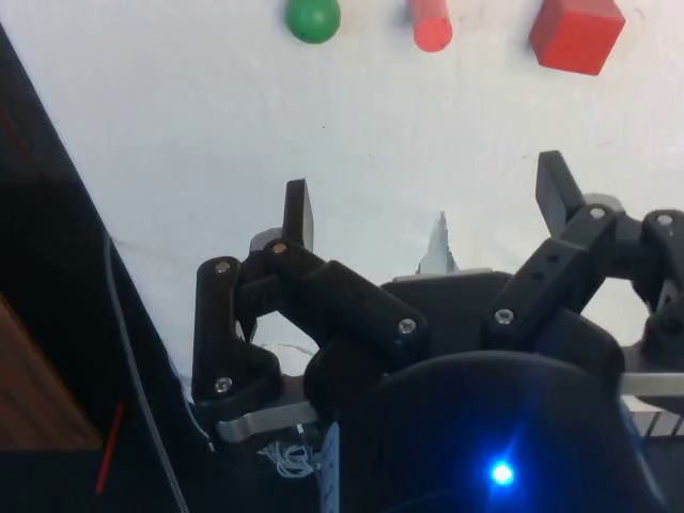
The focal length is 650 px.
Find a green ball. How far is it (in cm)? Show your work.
Position in the image: (312, 18)
Edge pixels: (286, 21), (339, 21)
Size in the image = 339 - 286 = 53 px
Physical size ≈ 4.1 cm
Distance from the camera = focal length · physical size / size in the image = 650 · 4.1 / 53 = 50.3 cm
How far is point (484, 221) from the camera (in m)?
0.707
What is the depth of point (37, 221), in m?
1.350
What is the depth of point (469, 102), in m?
0.600
